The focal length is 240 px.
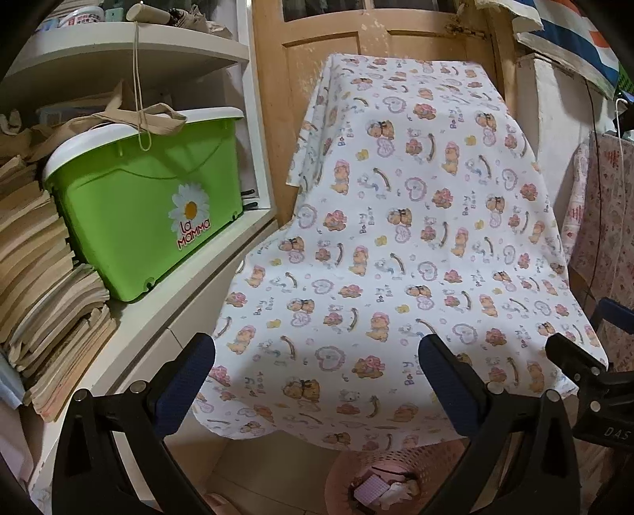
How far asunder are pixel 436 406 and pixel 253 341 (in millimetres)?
217

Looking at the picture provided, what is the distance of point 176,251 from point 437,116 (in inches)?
18.84

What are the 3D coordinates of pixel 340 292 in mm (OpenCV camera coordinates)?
(36, 40, 343)

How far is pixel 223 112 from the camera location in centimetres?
40.1

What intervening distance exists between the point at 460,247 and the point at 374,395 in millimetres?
266

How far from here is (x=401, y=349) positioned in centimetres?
24.7

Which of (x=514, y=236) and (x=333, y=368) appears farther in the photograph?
(x=514, y=236)

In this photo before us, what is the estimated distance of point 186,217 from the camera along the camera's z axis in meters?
0.402

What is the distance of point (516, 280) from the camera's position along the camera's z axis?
0.310m

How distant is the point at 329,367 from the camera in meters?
0.239

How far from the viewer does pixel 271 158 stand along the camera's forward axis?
2.265ft

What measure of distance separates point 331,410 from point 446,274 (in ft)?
0.880

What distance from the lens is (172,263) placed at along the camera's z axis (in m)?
0.390

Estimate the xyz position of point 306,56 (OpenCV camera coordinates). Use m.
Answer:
(-0.028, -0.609, 0.519)

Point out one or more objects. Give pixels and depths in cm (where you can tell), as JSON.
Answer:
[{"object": "wooden door", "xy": [356, 35]}, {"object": "white shelf", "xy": [178, 300], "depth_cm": 34.6}, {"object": "green La Mamma bin", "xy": [146, 209], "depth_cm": 30.6}, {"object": "bear-print cloth", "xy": [400, 253], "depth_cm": 36.0}, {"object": "pink mesh waste basket", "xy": [419, 461]}, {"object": "checked pink packet", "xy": [370, 484]}]

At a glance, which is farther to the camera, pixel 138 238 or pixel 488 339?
pixel 138 238

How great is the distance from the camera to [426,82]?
30.7 centimetres
